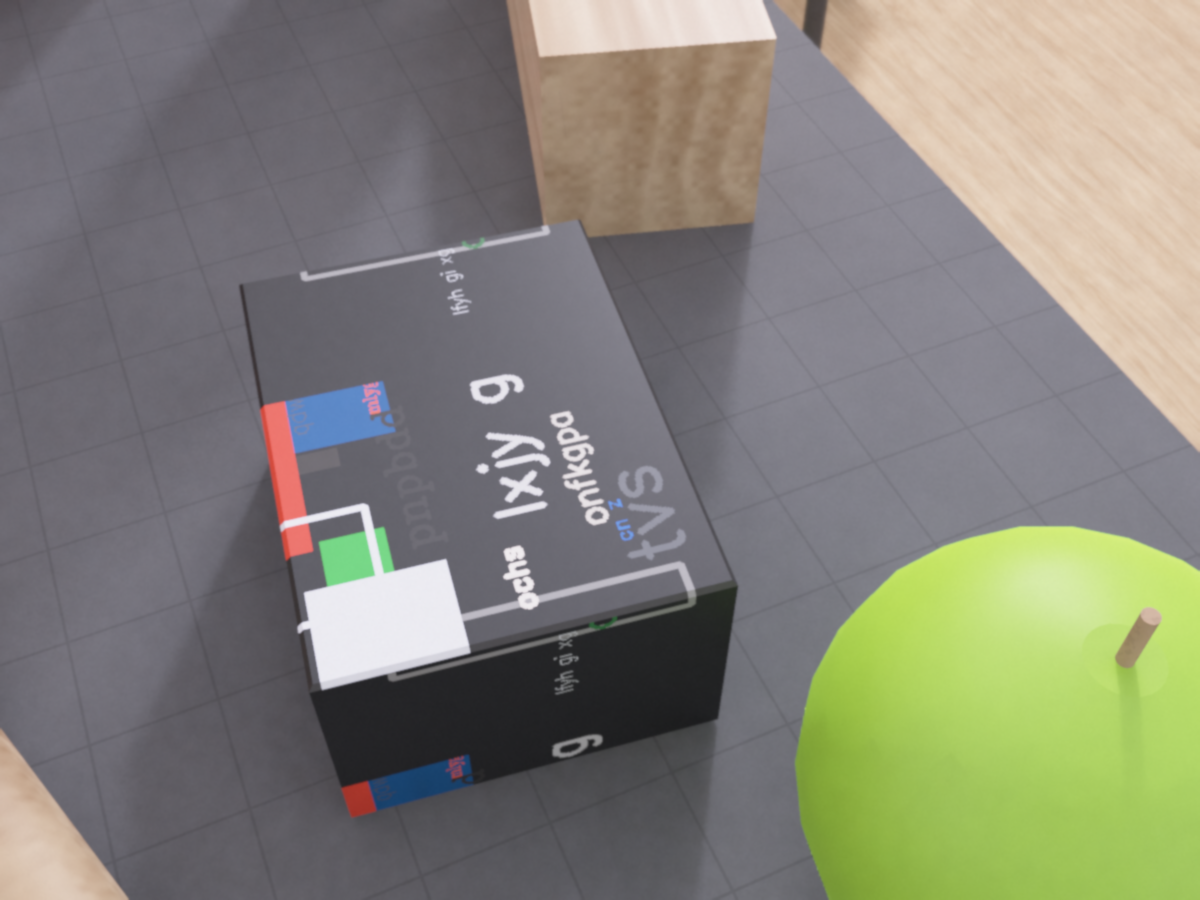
Q1. quick q: the box @ (482, 515) under 26 cm from the cam?
A1. yes

Q2. Estimate the distance that separates the box @ (482, 515) and the spot at pixel (501, 729).
A2. 3.6 cm

Q3. How far is the spot at pixel (1183, 631) from the spot at pixel (646, 772)?
A3. 9.5 cm

Q4. Which is at less depth: the spot at pixel (501, 729) or the spot at pixel (1183, 631)?
A4. the spot at pixel (1183, 631)

Q5. Give me the depth of the spot at pixel (437, 575).
A5. 20.1 cm

